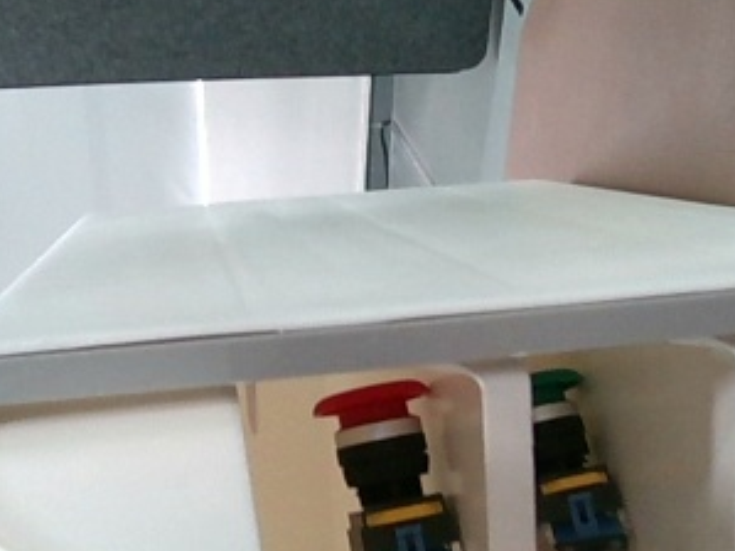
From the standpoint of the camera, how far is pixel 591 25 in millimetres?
542

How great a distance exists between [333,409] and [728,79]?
0.234 metres

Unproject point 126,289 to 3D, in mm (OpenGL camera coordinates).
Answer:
(-68, -4, -263)

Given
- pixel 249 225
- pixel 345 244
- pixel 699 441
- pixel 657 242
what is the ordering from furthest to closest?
pixel 249 225 > pixel 345 244 > pixel 657 242 > pixel 699 441

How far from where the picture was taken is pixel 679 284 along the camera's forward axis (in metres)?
0.231

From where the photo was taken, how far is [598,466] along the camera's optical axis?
1.094ft

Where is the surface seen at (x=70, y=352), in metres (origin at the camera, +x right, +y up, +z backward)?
(-0.064, -0.017, -0.201)

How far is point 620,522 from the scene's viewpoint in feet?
1.076

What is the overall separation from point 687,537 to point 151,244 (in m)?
0.214

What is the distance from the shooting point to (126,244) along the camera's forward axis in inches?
14.58

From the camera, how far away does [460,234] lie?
1.115ft

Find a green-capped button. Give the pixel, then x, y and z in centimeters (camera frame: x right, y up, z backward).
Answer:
[576,483], at (7.1, -7.1, -33.0)

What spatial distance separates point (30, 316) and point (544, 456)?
0.613ft

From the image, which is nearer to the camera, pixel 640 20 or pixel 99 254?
pixel 99 254

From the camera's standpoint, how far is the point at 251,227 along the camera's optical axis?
39.8 centimetres

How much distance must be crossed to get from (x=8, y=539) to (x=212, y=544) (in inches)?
1.38

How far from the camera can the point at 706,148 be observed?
43.4 centimetres

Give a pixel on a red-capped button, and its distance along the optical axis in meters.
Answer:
(389, 512), 0.286 meters

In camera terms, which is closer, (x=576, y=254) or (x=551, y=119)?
(x=576, y=254)
